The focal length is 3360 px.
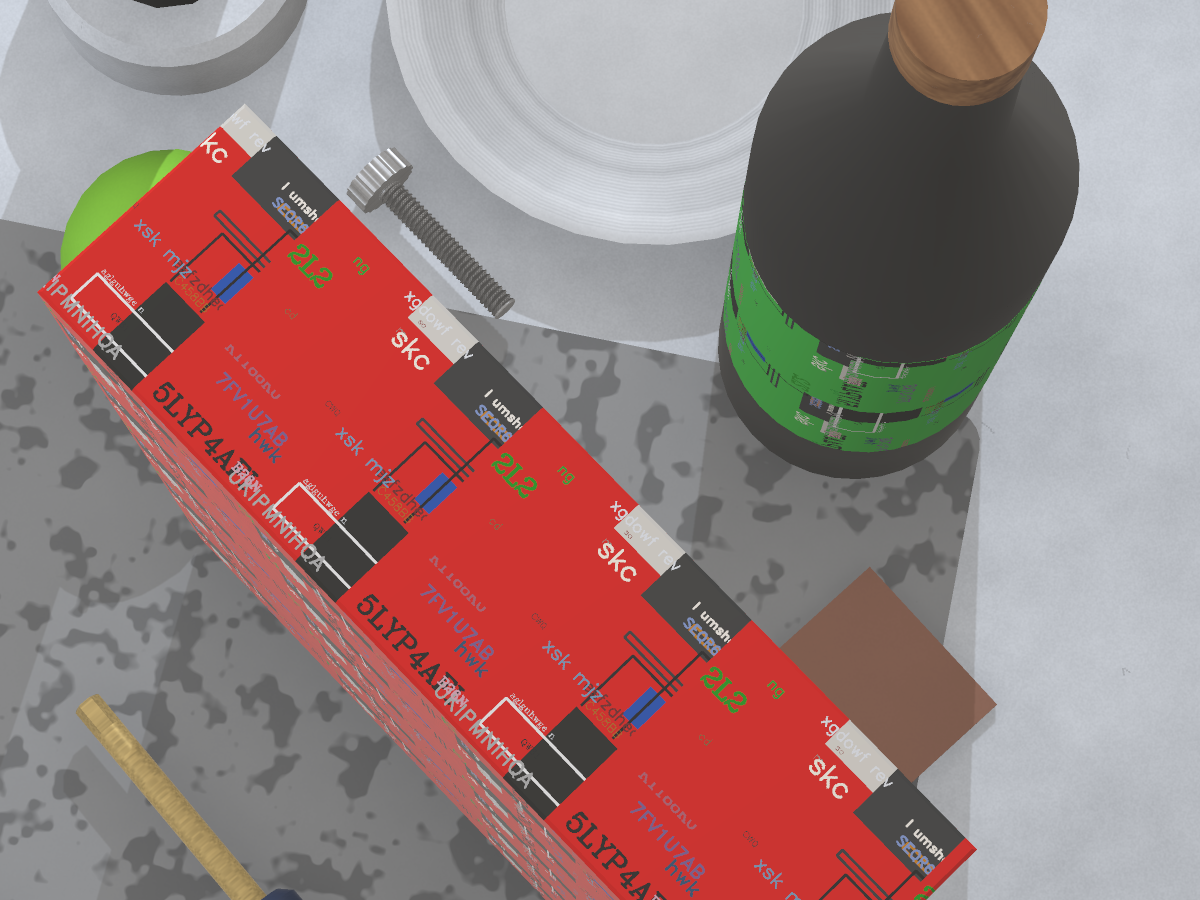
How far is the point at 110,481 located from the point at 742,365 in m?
0.186

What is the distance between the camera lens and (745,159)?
958 mm

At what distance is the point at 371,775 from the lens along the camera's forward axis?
0.934 m

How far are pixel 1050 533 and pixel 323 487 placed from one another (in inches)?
13.63

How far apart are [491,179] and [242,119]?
28.3 centimetres

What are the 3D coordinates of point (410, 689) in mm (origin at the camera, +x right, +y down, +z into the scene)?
(-38, 48, 668)

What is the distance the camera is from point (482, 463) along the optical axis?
2.148 ft

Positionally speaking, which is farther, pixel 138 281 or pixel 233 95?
pixel 233 95

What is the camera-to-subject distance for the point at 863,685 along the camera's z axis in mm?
936

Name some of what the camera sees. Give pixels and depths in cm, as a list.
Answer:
- bolt [391, 192]: 95.4 cm

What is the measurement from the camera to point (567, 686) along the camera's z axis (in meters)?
0.646

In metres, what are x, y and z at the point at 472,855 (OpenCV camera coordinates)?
(-0.035, 0.112, 0.930)

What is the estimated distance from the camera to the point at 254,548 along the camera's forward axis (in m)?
0.742

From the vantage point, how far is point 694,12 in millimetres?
973

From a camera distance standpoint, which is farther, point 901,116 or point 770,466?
point 770,466

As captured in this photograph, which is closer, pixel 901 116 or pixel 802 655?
pixel 901 116

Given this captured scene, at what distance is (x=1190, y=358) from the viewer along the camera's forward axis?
95.8 centimetres

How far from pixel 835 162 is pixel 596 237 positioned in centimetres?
21.3
